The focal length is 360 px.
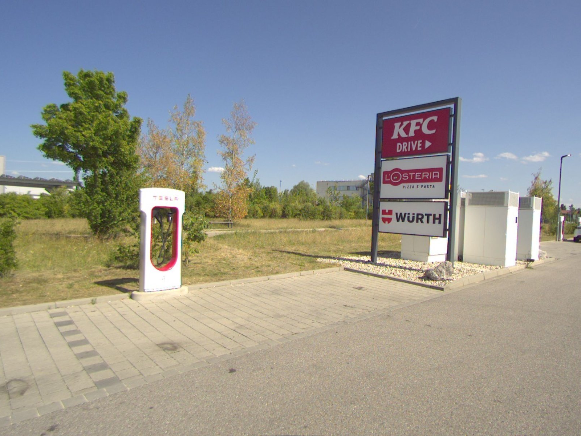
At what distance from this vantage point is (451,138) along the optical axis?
9.03 m

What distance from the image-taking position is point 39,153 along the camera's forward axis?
10.8m

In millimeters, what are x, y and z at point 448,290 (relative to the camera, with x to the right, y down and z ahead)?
(3437, 1508, 7749)

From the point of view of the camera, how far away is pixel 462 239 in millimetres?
11748

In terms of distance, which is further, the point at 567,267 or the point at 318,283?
the point at 567,267

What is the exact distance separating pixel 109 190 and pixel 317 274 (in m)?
6.91

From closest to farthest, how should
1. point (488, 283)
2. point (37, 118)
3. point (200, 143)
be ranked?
point (488, 283) < point (37, 118) < point (200, 143)

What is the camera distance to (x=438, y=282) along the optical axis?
8128mm

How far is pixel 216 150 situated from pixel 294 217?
567 inches

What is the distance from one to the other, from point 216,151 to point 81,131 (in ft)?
54.8

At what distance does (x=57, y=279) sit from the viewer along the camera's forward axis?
23.3 feet

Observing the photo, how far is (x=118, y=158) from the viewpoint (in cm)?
1102

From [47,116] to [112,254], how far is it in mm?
5618

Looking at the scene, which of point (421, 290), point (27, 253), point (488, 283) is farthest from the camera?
point (27, 253)

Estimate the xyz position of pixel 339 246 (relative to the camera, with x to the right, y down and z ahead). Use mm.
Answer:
(2027, 1122, 14788)

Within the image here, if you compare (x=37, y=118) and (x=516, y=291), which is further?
(x=37, y=118)

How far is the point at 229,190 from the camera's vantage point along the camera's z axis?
26.4 meters

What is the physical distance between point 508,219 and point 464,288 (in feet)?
15.2

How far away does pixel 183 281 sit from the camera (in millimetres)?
7365

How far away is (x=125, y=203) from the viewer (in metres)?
11.8

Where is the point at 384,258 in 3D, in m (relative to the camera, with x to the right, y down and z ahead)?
(3.05, 1.27, 11.56)

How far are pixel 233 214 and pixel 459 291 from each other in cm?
2151

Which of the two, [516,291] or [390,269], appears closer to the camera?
[516,291]
